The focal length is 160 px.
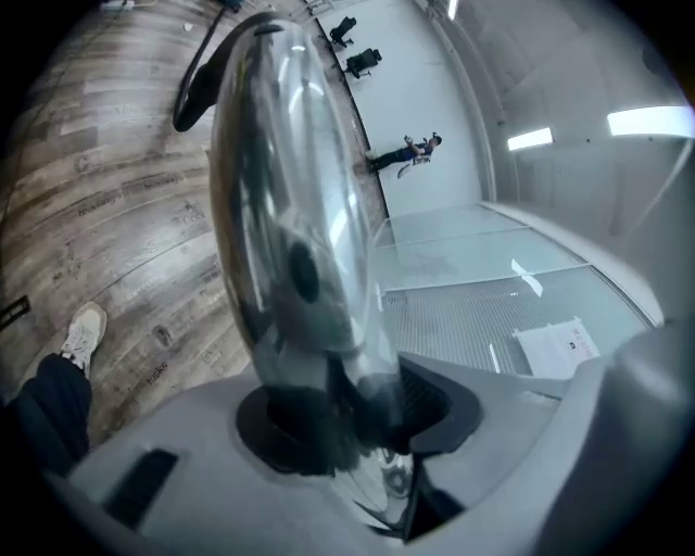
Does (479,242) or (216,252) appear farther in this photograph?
(479,242)

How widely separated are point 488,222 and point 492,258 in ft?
4.287

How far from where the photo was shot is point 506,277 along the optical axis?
1.021 metres

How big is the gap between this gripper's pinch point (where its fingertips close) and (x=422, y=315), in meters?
1.073

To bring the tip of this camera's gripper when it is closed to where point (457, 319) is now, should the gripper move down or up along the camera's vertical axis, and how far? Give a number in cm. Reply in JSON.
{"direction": "down", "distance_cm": 22.2}

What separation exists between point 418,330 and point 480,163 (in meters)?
4.471

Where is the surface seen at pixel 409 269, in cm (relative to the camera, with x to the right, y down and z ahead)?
(57.9, -6.0, 161.1)

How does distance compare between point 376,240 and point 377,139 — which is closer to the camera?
point 376,240

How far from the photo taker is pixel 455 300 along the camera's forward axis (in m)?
1.058

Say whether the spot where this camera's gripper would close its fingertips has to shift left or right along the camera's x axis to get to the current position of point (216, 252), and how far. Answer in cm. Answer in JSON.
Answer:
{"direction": "left", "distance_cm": 60.2}

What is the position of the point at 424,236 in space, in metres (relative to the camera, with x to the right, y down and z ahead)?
(1.075, -0.598, 2.334)

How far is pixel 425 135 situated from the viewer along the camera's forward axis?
2.965 metres

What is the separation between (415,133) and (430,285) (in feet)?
12.838

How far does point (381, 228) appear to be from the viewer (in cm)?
348.1

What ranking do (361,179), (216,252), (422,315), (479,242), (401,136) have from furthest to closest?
(401,136) > (361,179) > (479,242) > (422,315) > (216,252)

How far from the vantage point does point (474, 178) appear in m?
3.136

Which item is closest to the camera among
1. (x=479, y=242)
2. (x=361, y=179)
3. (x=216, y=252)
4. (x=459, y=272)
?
(x=216, y=252)

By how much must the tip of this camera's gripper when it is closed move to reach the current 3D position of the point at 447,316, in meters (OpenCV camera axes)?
(0.607, 0.210, 0.853)

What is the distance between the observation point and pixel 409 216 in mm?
3759

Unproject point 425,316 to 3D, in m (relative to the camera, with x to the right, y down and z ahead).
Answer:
(0.485, 0.274, 1.035)

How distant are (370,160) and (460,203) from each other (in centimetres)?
248.4

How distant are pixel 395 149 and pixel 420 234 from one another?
255.3cm

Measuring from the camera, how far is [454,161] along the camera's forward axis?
3.078 meters

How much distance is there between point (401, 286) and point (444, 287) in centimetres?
36.6

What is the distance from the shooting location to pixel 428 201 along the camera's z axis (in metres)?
3.772

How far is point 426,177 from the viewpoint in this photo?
3488 mm

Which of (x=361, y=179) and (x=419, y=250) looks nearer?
(x=419, y=250)
